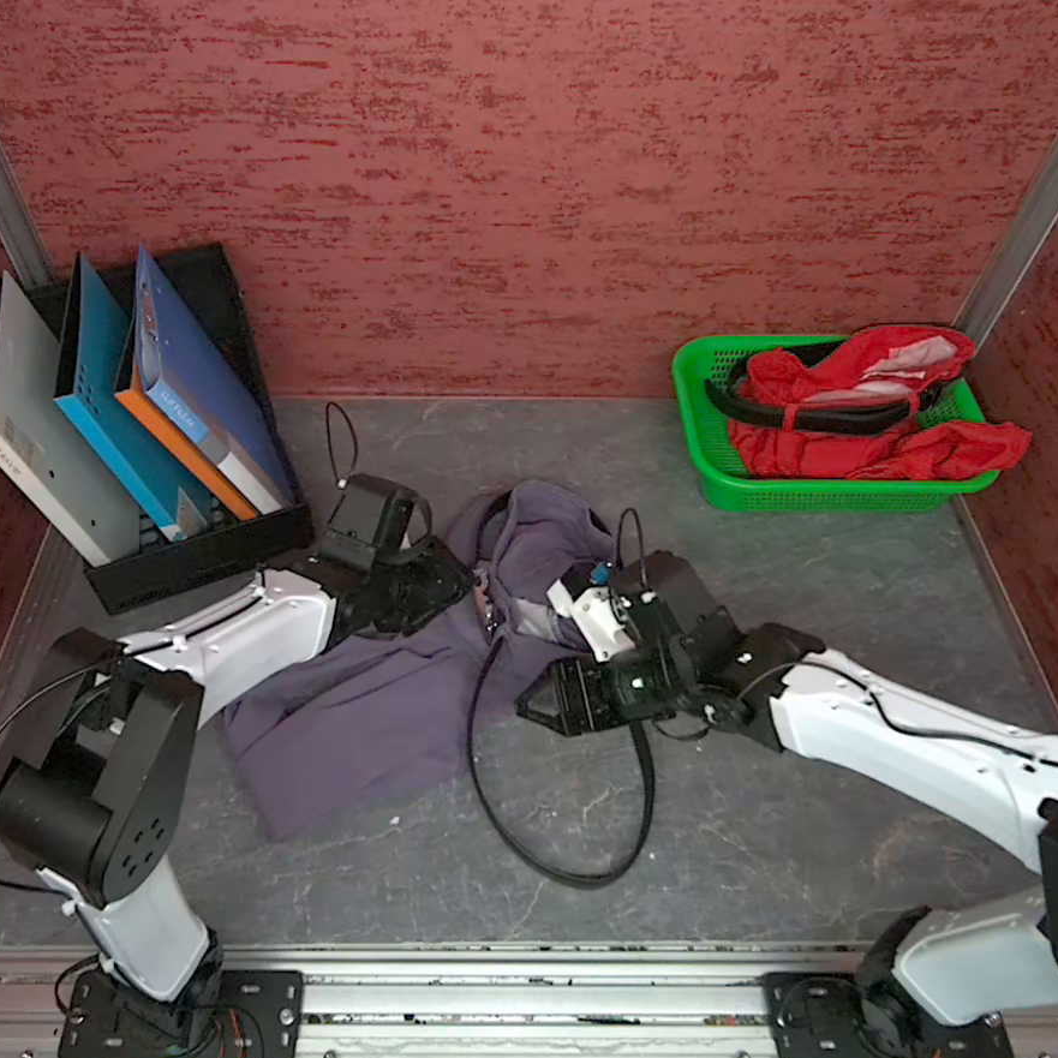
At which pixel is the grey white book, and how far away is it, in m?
(15, 419), 0.827 m
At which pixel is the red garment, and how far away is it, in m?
(764, 375), 1.193 m
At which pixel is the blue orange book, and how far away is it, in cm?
(180, 395), 84.4 cm
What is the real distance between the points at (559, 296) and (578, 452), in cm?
21.1
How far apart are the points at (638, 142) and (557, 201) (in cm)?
11.2
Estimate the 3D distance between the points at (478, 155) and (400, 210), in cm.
11.7
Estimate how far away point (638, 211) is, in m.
1.030
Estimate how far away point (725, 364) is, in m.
1.196
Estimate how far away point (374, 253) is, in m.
1.077
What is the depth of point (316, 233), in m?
1.055
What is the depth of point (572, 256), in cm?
108.0
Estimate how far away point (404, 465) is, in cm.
115.8
